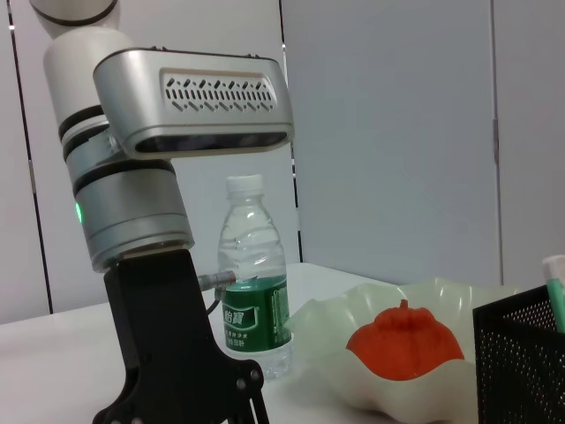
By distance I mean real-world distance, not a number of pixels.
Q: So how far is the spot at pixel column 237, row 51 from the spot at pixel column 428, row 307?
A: Straight line: 54.8 centimeters.
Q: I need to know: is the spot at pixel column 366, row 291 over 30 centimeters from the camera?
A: Yep.
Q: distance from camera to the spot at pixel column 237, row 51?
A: Looks like 87.0 centimeters.
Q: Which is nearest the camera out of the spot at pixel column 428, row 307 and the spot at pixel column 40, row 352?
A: The spot at pixel column 428, row 307 sits closer.
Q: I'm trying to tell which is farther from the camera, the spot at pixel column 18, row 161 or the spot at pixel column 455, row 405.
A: the spot at pixel column 18, row 161
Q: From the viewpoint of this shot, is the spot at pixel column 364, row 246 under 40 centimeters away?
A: Nope.
